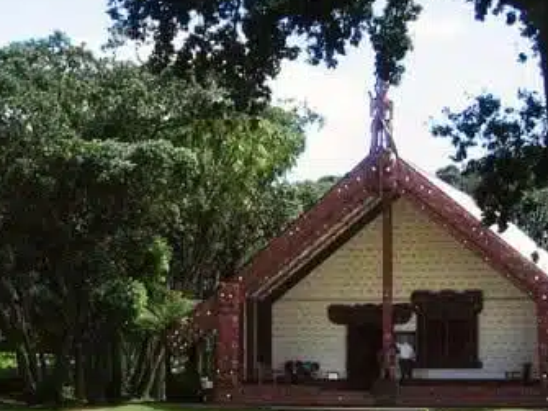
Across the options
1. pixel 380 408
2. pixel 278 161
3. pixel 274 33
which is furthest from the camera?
pixel 278 161

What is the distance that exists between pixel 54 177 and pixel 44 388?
27.2 feet

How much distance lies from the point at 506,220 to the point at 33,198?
607 inches

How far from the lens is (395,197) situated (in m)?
42.1

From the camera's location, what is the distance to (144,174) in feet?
123

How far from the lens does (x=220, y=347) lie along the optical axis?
4126cm

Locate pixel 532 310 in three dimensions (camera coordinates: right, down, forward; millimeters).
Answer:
(7899, 3209, 42443)

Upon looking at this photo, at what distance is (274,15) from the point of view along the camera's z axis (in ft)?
80.2

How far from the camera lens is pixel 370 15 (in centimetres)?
2596

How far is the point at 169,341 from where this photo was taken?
139ft

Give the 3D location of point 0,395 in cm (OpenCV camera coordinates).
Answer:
(-953, 662, 4745)

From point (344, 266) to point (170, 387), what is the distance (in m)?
7.51

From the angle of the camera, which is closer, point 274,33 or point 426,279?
point 274,33

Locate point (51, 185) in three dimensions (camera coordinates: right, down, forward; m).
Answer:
(-6.09, -0.54, 37.42)

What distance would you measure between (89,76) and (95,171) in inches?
201

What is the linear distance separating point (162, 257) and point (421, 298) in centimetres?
822

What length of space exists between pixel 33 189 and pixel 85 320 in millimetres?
5341

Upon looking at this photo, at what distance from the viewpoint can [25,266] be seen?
4047cm

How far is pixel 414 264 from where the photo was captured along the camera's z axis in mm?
43396

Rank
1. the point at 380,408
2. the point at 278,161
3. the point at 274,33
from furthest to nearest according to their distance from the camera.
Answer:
the point at 278,161 → the point at 380,408 → the point at 274,33

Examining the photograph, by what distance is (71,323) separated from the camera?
134 feet

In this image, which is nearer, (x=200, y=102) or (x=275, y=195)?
(x=200, y=102)
